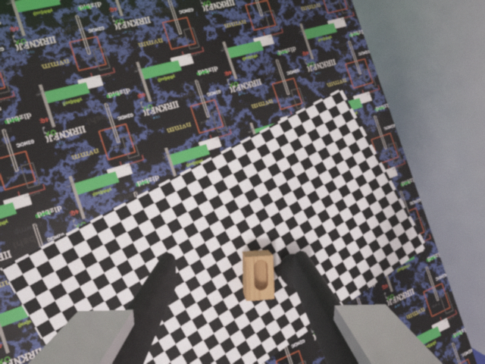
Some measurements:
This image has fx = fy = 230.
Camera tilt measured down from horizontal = 81°
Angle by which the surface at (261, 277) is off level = 0°
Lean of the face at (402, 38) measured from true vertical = 0°
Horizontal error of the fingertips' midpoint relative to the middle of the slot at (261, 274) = 11 centimeters
